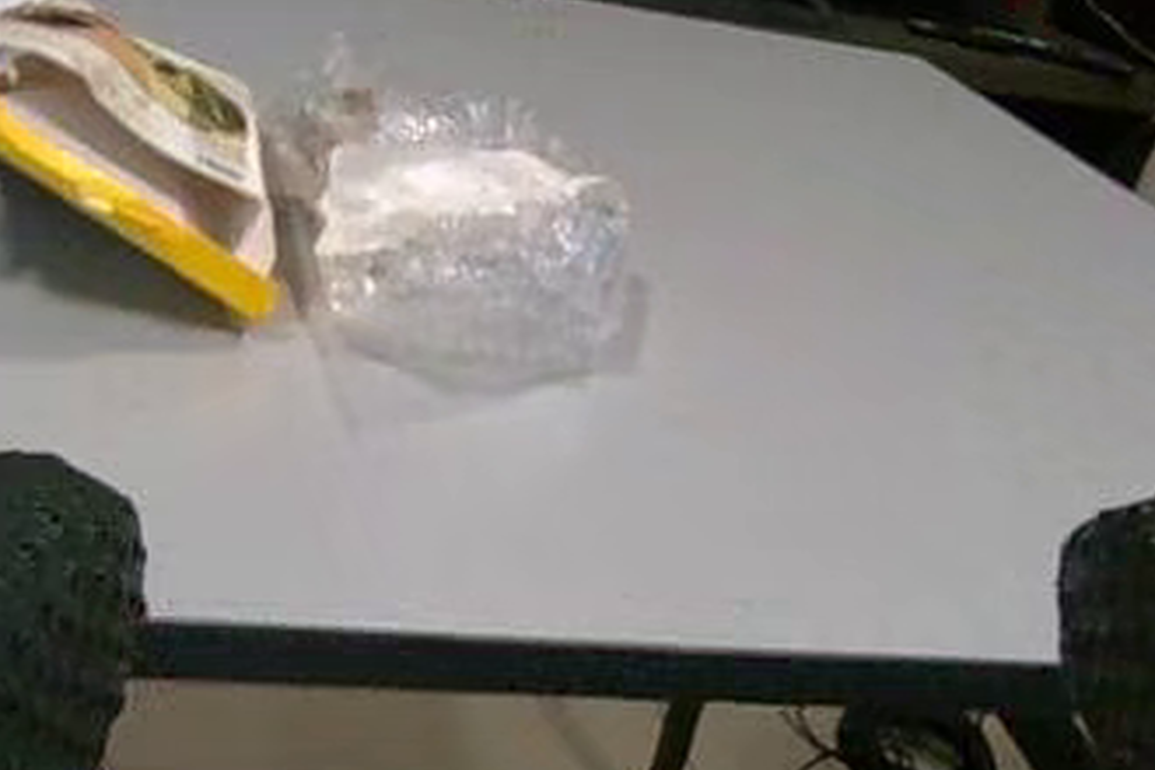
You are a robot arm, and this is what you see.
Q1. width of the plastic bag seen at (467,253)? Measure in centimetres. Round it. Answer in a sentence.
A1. To fit around the plastic bag seen at (467,253), the fingers should spread 12cm.

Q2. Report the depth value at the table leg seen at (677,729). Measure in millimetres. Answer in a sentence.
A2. The z-distance from the camera to the table leg seen at (677,729) is 1253mm.

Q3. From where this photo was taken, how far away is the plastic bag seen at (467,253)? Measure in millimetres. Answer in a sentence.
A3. From the lens, the plastic bag seen at (467,253) is about 440mm away.

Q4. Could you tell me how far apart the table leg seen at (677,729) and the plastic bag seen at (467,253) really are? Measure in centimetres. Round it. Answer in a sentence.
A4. As the crow flies, the table leg seen at (677,729) to the plastic bag seen at (467,253) is 89cm.

